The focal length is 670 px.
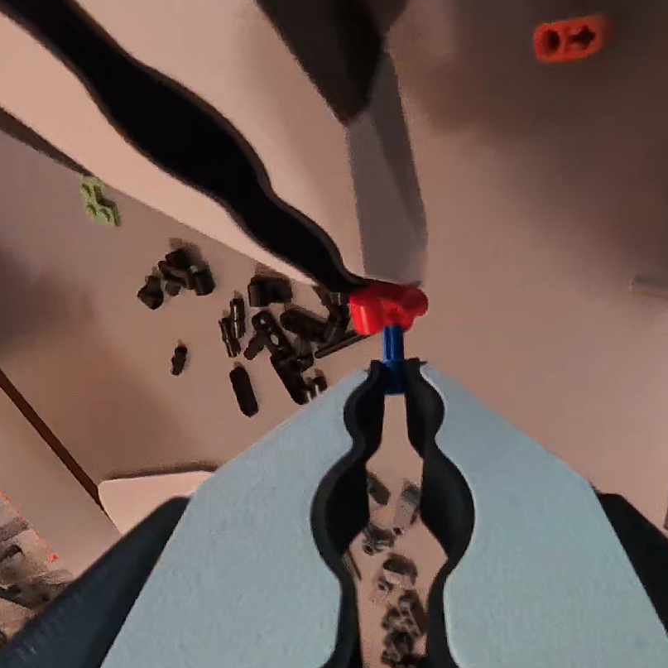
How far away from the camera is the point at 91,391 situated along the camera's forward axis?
0.39 m

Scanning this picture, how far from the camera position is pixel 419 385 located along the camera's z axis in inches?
4.87

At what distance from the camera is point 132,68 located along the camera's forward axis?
0.397 ft

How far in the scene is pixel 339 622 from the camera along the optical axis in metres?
0.07

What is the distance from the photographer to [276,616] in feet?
0.24

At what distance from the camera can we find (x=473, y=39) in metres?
0.17

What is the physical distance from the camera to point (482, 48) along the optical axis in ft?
0.57

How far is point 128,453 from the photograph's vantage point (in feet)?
1.30
